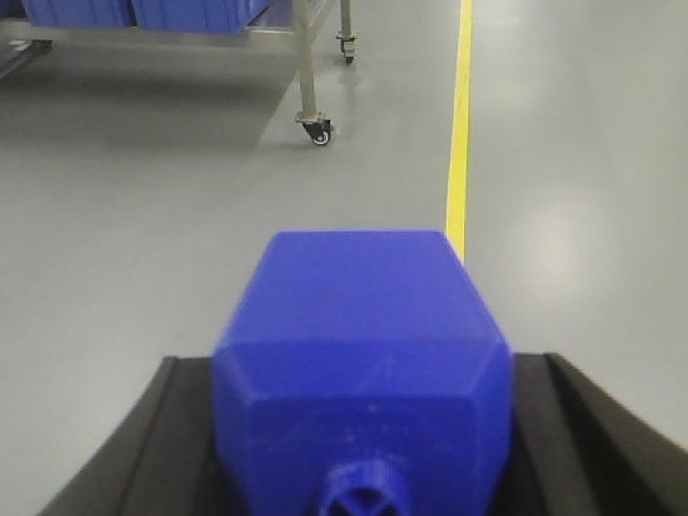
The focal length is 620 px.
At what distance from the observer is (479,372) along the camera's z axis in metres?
0.086

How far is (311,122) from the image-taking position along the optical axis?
6.874ft

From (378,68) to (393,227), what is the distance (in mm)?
1138

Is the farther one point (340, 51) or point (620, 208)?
point (340, 51)

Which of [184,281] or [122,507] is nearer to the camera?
[122,507]

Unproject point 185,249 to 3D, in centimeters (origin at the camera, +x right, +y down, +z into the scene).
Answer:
(-43.9, -2.4, 175.2)

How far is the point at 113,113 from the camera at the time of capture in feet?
7.954

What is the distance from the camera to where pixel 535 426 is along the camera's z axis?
100 millimetres

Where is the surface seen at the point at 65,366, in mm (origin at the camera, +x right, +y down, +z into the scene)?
(-626, 242, 1451)

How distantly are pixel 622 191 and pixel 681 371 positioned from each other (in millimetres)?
697

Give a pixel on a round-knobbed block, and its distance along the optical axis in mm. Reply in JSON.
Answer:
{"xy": [362, 311], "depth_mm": 101}

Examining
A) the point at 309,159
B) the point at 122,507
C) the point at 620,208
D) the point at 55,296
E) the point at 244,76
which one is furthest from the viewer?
the point at 244,76

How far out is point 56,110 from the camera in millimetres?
2465

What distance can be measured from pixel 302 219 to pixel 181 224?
355mm

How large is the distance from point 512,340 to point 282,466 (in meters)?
1.414

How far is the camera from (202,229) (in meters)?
1.820

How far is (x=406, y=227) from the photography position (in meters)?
1.787

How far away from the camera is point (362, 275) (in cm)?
11.6
